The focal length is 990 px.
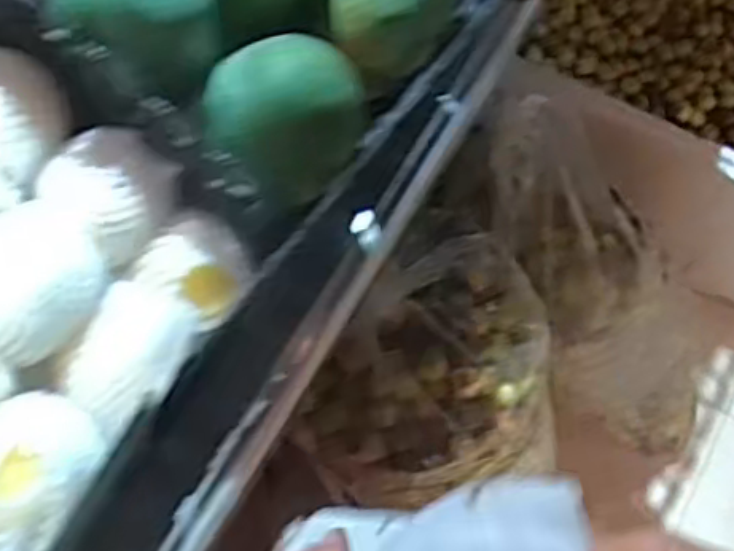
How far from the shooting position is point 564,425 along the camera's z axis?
1.28 m

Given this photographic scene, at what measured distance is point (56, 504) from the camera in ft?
1.54

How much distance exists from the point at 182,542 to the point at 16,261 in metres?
0.19

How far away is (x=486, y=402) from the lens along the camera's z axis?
85.0 cm

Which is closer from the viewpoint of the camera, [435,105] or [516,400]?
[435,105]

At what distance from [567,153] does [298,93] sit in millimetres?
541

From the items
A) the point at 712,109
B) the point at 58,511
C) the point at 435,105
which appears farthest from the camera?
the point at 712,109

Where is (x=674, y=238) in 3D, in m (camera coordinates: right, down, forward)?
(0.426, -0.051, 1.405)

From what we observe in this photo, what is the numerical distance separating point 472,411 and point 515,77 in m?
0.50

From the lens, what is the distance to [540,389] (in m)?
0.93

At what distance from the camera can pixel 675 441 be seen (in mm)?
1370

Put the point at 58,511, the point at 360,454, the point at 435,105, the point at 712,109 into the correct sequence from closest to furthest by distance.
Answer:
the point at 58,511, the point at 435,105, the point at 360,454, the point at 712,109

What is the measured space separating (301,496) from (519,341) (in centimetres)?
40.6

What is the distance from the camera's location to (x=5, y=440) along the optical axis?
0.48m

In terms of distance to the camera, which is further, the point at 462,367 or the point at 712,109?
the point at 712,109

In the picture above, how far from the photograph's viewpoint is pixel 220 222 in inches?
21.72

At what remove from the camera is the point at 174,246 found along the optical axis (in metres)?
0.54

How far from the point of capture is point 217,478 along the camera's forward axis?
22.97 inches

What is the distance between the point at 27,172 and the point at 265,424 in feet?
0.68

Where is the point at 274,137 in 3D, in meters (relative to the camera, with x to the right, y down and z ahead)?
(-0.047, -0.070, 0.501)

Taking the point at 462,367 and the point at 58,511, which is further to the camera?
the point at 462,367

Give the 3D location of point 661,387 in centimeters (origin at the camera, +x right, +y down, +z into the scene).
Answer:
(38.7, 14.9, 132.1)

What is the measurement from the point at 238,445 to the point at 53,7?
0.883ft
